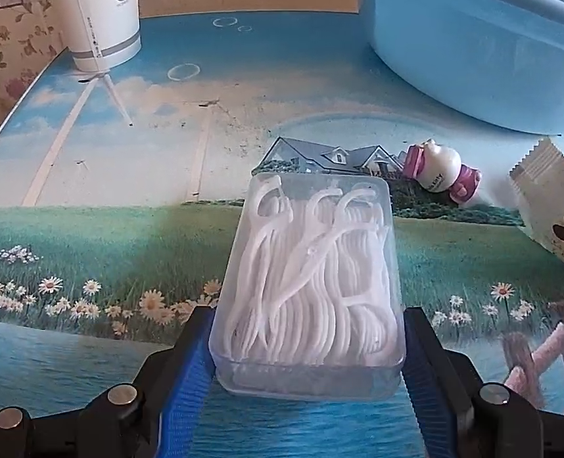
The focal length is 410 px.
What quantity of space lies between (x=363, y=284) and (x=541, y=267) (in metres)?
0.097

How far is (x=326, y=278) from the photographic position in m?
0.121

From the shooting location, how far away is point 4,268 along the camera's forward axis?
0.504ft

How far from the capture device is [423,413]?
0.288ft

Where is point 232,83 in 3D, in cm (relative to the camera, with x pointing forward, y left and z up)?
(23.5, 3.1, 8.9)

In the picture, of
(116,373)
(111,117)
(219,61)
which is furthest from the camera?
(219,61)

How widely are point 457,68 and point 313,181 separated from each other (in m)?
0.107

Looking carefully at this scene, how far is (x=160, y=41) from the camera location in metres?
0.275

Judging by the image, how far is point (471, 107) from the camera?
200mm

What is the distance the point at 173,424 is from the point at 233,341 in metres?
0.034

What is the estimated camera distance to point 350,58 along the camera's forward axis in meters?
0.255

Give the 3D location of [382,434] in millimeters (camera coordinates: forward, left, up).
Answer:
(116, -31, -67)

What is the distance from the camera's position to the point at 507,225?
16.8cm

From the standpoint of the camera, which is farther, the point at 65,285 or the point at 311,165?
the point at 311,165

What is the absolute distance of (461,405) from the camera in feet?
0.240

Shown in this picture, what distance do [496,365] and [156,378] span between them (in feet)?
0.382

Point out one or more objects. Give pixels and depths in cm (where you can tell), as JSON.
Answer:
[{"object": "clear floss-pick box", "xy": [309, 286]}, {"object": "light blue basin", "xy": [506, 29], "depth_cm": 14.4}, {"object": "counter", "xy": [78, 397]}]

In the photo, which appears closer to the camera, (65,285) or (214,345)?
(214,345)
